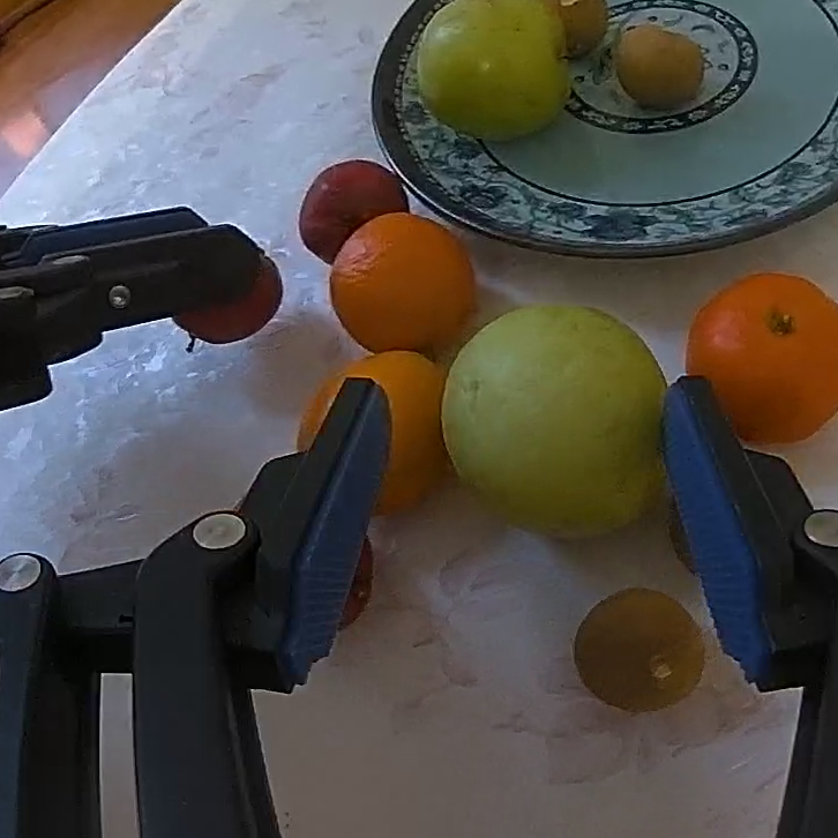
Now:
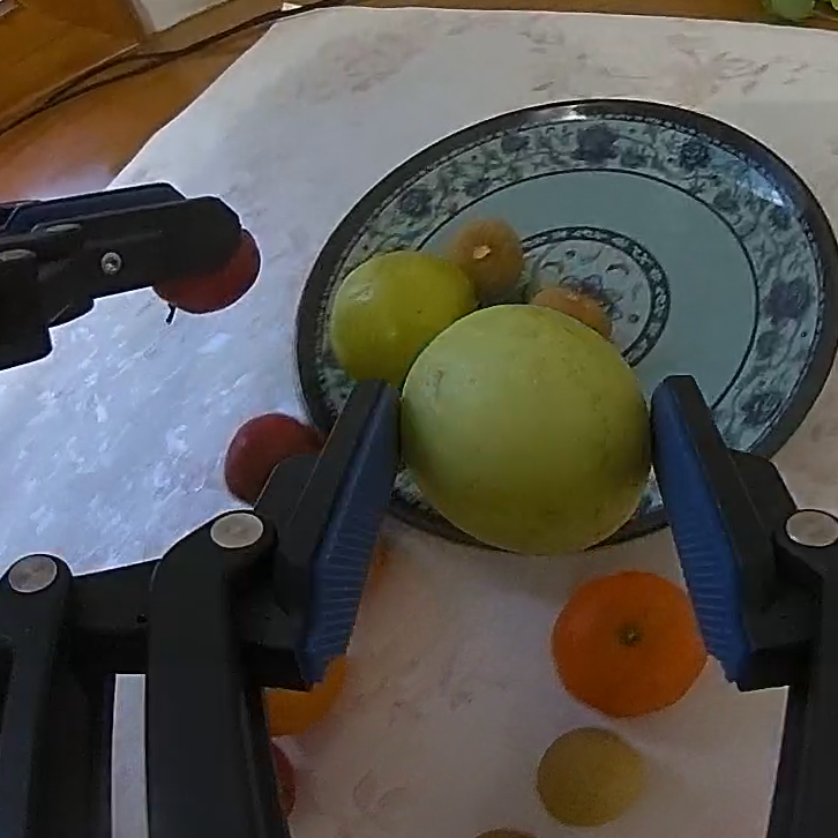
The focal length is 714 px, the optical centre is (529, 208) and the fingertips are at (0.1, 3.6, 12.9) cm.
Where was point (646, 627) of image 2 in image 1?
[796, 317]
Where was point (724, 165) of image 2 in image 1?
out of view
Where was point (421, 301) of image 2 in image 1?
[514, 33]
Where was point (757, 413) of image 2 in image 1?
out of view
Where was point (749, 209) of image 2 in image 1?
out of view
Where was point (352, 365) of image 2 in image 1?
[443, 100]
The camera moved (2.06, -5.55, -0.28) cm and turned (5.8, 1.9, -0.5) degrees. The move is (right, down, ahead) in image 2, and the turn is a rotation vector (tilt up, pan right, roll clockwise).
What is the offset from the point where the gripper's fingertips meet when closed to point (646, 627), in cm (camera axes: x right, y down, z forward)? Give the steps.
Match in image 1: (796, 317)
Lens distortion: too large to triangulate
Depth by eye ~ 13.2 cm
Right of the camera ~ 2.5 cm
Down from the camera ~ 9.0 cm
From the fingertips = (right, down, depth) - fingertips = (2.5, 9.0, 13.2) - (0.1, 3.6, 12.9) = (2.4, 5.4, 0.3) cm
Between the fingers? no
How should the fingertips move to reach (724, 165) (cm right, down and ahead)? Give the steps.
Match in image 1: out of view, so can't triangulate
Depth by eye ~ 24.9 cm
Right of the camera ~ 7.0 cm
Down from the camera ~ -1.5 cm
From the fingertips = (right, down, depth) - fingertips = (7.0, -1.5, 24.9) - (0.1, 3.6, 12.9) = (6.9, -5.1, 12.0) cm
Between the fingers? no
